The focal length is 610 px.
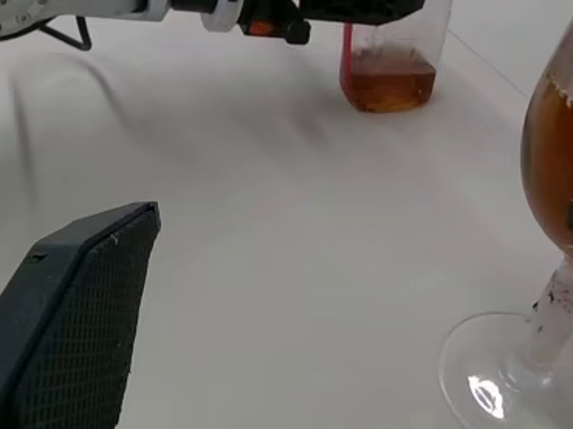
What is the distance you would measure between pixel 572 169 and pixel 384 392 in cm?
12.8

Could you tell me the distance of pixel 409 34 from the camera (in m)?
0.348

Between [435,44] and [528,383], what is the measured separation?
203mm

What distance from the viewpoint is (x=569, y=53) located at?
153 mm

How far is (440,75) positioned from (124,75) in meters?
0.218

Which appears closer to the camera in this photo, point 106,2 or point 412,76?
point 106,2

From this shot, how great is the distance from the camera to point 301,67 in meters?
0.420

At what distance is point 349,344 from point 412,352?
27mm

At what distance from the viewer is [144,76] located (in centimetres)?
40.2

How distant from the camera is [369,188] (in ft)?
1.093

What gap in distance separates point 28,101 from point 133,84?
0.214 feet

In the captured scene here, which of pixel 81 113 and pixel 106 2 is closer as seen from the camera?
pixel 106 2

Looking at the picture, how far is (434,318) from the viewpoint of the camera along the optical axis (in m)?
0.272

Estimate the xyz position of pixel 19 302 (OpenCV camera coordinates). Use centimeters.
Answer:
(-3.0, 1.0, 7.0)

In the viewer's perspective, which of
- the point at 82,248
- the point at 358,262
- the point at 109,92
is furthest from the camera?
the point at 109,92

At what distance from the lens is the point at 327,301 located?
0.277 metres

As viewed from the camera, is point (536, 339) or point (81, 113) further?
point (81, 113)

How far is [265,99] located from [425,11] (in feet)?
0.375

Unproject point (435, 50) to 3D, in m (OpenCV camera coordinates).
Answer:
(0.092, -0.100, 0.361)

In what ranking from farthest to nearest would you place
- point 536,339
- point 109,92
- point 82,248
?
point 109,92
point 536,339
point 82,248

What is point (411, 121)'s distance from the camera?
0.381 m

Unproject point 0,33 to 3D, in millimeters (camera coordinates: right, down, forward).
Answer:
(-129, -82, 269)

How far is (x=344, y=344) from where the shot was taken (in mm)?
261
